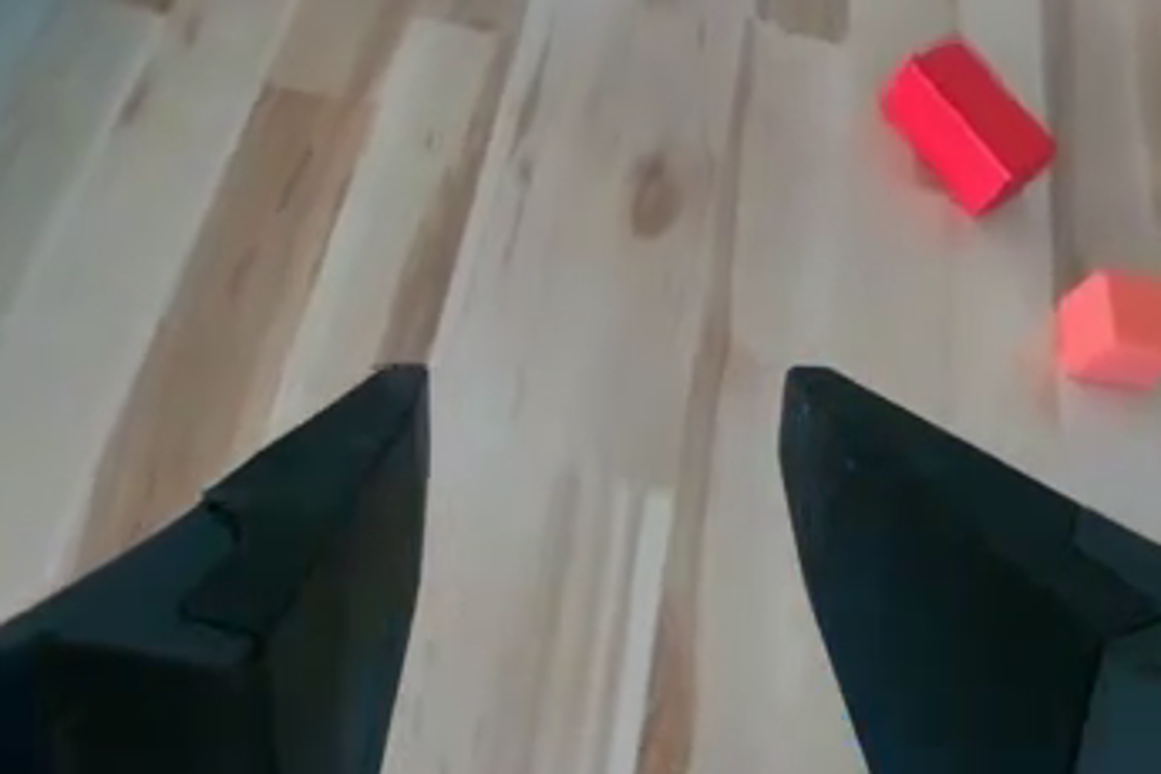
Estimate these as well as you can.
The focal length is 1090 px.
### Should a centred tool travel towards or away from the left side of the frame to grab the red block located at [977, 139]?
Away from

### In an unaltered print of this photo, which half, right or left, should you tell a friend to check for the orange cube located at [1118, 311]?
Right

### If the picture loses rows of pixels from its bottom, does the red block located at [977, 139] outlast the orange cube located at [1118, 311]?
Yes

### Picture a shutter sliding down over the image from the top. Which gets covered first: the red block located at [977, 139] or the orange cube located at [1118, 311]?
The red block

